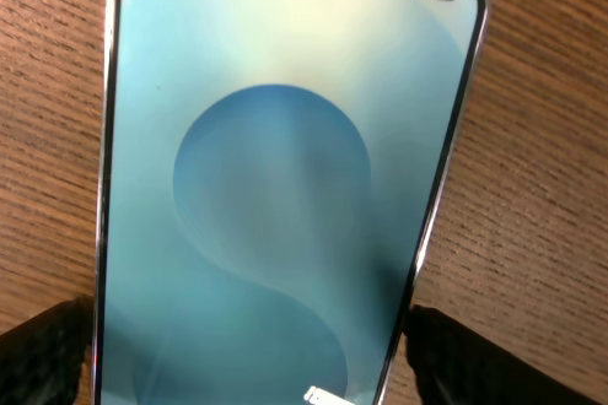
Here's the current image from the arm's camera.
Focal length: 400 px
What's the depth to the phone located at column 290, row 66? (Unit: cm) Reply in plain English.
Answer:
The phone sits 7.8 cm from the camera.
Can you confirm the jaws are lined up with the phone to within 4 cm?
Answer:
no
